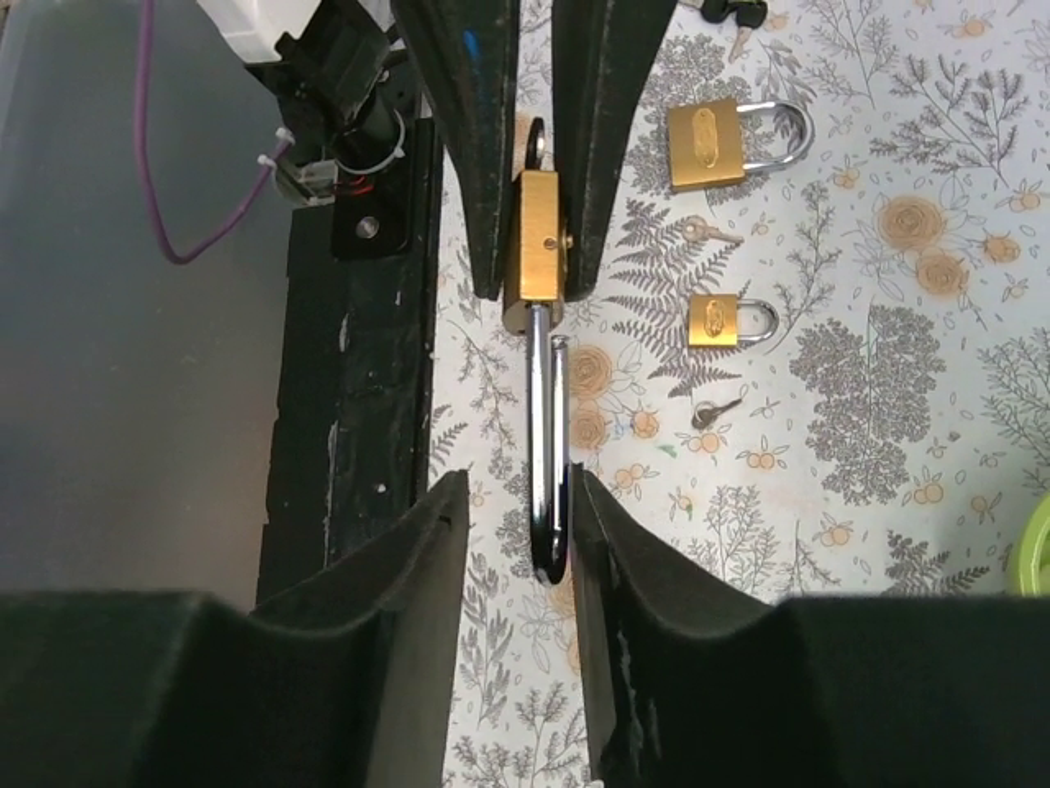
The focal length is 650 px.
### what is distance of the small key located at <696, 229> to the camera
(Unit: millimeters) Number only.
459

